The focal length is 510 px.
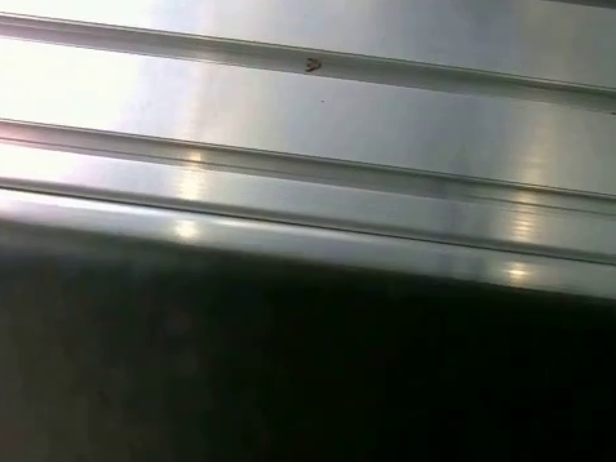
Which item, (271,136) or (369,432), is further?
(271,136)

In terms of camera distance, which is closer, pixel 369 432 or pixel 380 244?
pixel 369 432

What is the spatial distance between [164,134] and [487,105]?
121 millimetres

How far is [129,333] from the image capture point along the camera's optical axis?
18.7 centimetres

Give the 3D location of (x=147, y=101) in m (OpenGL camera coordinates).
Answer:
(-0.060, 0.049, -0.196)

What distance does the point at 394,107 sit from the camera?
0.631 feet

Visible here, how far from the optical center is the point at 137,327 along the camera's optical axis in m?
0.187

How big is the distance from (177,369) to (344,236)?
7.8cm

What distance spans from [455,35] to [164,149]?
117 mm

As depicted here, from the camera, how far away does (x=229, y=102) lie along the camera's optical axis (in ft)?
0.639

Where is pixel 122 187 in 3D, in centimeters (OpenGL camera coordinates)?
(-7.0, 1.6, -19.5)

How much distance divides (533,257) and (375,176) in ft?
0.216

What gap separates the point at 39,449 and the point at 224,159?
0.128 meters

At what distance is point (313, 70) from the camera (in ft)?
0.636

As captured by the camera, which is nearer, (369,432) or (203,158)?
(369,432)

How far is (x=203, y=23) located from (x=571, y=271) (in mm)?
164

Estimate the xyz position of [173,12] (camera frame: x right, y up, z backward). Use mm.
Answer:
(-50, 82, -195)

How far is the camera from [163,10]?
196mm

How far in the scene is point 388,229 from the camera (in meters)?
0.190

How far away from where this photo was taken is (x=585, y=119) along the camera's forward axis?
0.189 m

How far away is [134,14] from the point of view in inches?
7.71
